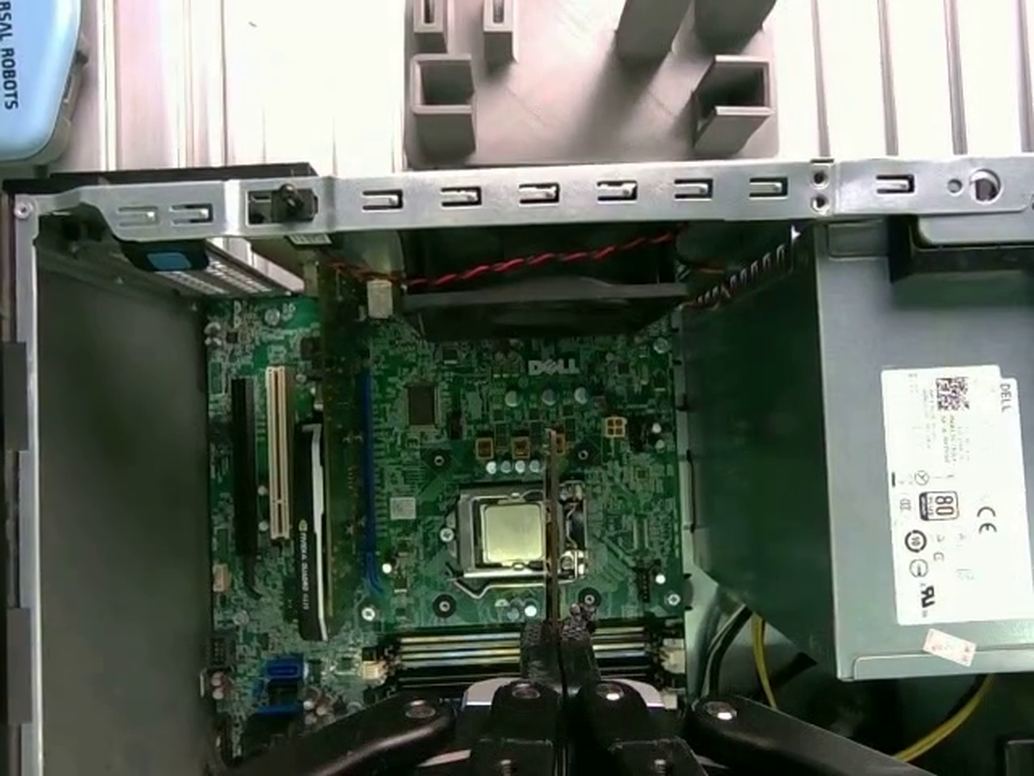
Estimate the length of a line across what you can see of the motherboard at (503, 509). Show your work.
Real span: about 24.3 cm
Endpoints: (211, 519), (677, 504)
Span in pixels = sqrt((677 - 211)^2 + (519 - 504)^2) = 466 px
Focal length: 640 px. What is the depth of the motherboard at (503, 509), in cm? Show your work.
Depth = focal length * real span / span in pixels = 640 * 24.3 / 466 = 33.4 cm
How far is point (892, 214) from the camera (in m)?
0.185
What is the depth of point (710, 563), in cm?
31.7
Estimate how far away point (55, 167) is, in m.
0.347
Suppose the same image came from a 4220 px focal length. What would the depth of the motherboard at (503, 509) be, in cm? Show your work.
Depth = focal length * real span / span in pixels = 4220 * 24.3 / 466 = 220.1 cm
